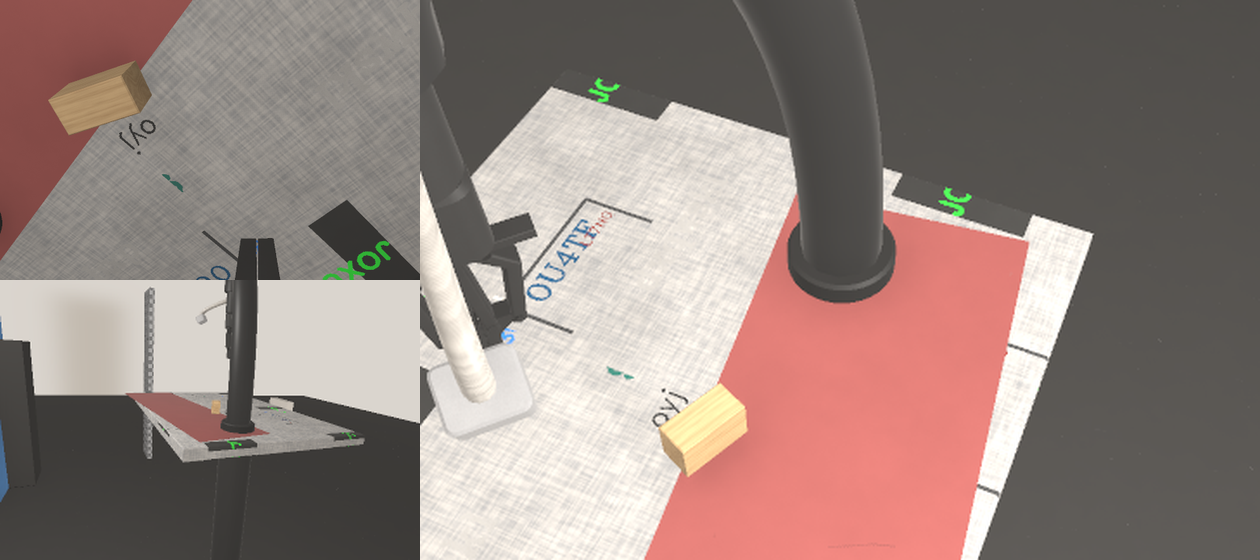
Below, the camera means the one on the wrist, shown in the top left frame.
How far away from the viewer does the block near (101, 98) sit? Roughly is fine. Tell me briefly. It's roughly 28 centimeters from the lens.
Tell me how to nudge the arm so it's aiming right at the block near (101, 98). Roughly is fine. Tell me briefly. 10 centimeters to the left and 0 centimeters up to line up with the block near (101, 98).
